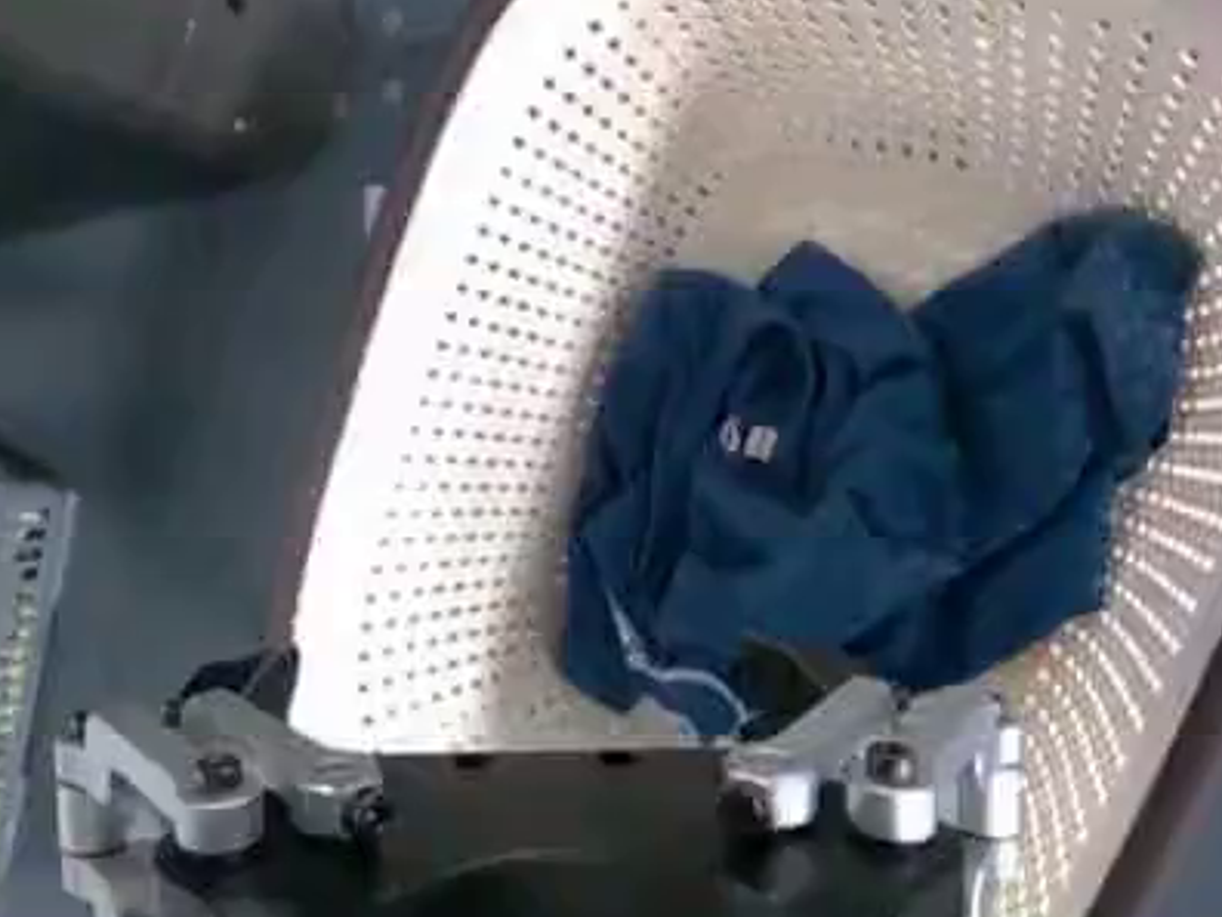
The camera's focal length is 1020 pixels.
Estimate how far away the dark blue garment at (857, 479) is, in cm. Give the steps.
Actual span ≈ 24.0 cm
Opposite edges: (577, 509), (1154, 448)
Span in the image = √((1154 − 577)² + (509 − 448)²) = 580 px
Distance from the camera = focal length × actual span / span in the image = 1020 × 24.0 / 580 = 42.2 cm
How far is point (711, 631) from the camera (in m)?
0.448
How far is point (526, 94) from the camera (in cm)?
37.6
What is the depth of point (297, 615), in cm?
39.6
